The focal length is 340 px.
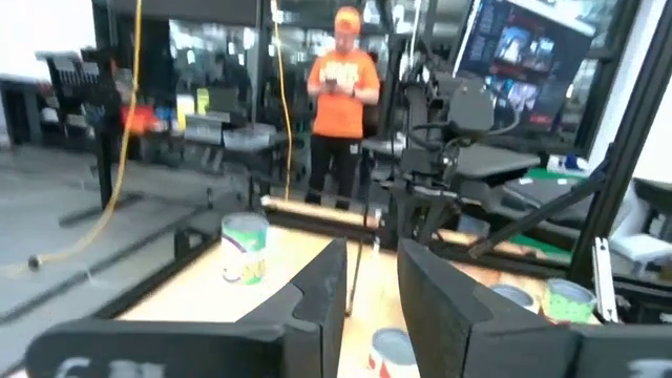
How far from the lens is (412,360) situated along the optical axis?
1.210ft

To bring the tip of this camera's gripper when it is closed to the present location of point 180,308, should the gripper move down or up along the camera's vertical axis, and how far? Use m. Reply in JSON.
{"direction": "down", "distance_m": 0.123}

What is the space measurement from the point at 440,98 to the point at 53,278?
218.7 centimetres

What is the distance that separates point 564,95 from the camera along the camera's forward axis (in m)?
1.157

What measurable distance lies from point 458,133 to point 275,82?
3235 millimetres

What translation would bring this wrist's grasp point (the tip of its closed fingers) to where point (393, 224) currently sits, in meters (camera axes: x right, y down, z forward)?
(0.111, 0.051, 0.656)

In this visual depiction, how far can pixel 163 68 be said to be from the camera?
344.2cm

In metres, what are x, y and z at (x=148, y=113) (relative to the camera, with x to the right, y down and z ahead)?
(-1.282, -0.531, 2.271)

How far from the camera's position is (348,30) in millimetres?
2223

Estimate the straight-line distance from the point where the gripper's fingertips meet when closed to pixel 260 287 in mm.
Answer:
406

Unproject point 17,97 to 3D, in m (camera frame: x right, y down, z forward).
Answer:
(-3.244, -0.965, 3.397)

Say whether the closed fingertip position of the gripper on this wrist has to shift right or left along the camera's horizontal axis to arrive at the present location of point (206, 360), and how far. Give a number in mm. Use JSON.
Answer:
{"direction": "left", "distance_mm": 24}

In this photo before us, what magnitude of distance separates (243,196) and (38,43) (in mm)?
2394

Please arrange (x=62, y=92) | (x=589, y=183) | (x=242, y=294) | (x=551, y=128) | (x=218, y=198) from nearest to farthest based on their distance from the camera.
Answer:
(x=242, y=294) < (x=589, y=183) < (x=551, y=128) < (x=62, y=92) < (x=218, y=198)

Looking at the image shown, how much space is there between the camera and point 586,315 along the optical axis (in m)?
0.474

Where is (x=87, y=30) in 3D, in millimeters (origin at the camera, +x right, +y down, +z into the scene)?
(-2439, -1570, 3262)

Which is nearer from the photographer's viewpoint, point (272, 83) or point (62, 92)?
point (62, 92)

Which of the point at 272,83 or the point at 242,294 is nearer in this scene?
the point at 242,294

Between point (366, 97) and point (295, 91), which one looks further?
point (295, 91)

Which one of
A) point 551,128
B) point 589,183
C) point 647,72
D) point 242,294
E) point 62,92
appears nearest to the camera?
point 242,294

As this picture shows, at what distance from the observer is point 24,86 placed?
328.3 cm

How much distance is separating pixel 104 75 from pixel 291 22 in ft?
6.197

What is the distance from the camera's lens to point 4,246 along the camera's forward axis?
6.696ft

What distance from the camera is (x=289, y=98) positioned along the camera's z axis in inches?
136.43

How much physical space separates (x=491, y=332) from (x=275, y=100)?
3.618 metres

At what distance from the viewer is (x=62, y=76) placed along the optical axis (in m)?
2.001

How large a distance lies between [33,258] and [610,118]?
472.2cm
